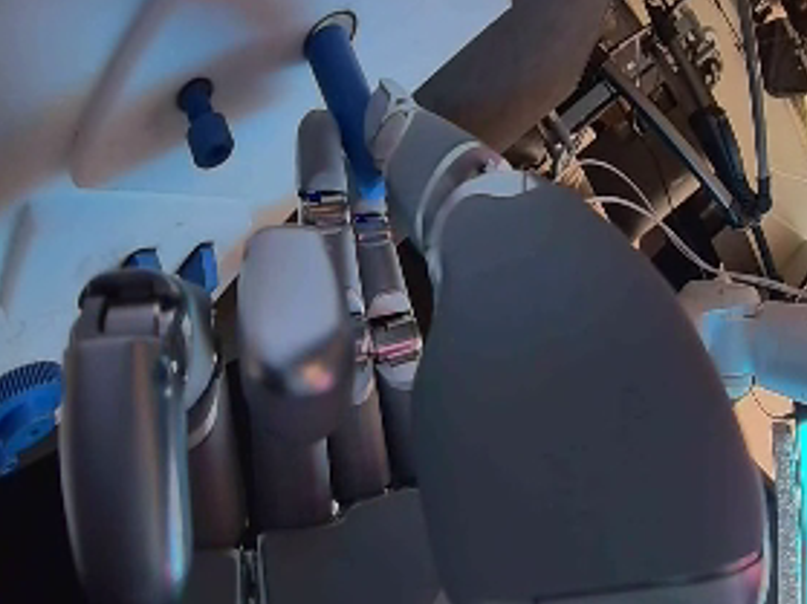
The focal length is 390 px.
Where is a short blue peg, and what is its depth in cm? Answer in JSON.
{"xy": [203, 122], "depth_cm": 9.9}
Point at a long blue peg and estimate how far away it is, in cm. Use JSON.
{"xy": [342, 102], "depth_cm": 12.6}
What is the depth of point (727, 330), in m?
0.391
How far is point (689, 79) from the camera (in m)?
0.606
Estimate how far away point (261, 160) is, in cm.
16.9
